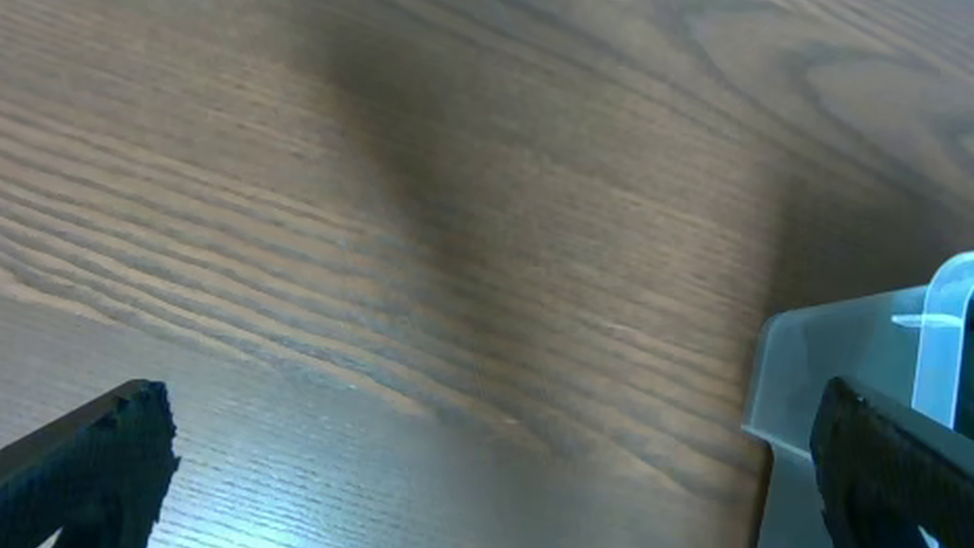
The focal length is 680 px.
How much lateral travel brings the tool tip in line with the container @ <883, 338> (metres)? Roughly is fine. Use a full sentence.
In the left-right direction, the container @ <883, 338> is displaced from the claw by 0.16 metres right.
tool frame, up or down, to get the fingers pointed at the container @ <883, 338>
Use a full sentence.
To aim directly at the container @ <883, 338>, the end effector must shift, in its own frame, down.
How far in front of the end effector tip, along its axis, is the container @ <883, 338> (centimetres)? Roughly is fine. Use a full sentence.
For the fingertips to be even with the container @ <883, 338>, the arm must advance 14 centimetres.
